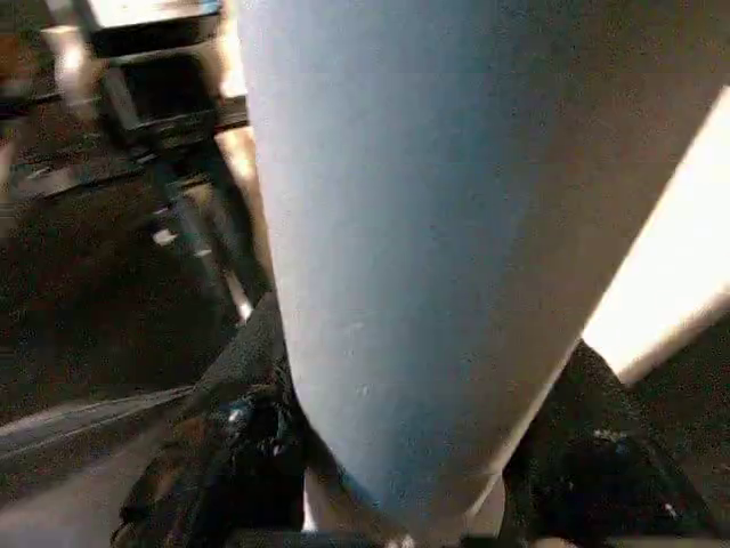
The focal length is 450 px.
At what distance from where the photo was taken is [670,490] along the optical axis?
59 mm

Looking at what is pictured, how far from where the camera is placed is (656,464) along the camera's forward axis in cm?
6.1

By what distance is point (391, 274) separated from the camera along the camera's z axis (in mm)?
51

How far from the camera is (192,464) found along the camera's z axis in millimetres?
63

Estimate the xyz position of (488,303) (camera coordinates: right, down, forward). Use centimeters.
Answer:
(1.4, 0.3, 5.1)

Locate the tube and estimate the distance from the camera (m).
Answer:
(399,230), 0.048 m

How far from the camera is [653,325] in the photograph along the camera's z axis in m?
0.228

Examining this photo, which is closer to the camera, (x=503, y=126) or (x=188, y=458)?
(x=503, y=126)

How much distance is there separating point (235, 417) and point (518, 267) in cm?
4.8

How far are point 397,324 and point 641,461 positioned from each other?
0.134 feet

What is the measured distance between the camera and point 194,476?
0.061 m

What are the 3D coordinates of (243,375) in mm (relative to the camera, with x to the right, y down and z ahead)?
(-20, 17, 76)

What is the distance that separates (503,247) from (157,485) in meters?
0.055

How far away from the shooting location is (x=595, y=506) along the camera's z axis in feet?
0.214

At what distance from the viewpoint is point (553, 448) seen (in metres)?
0.070

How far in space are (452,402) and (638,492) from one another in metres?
0.029

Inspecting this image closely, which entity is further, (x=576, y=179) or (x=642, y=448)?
(x=642, y=448)
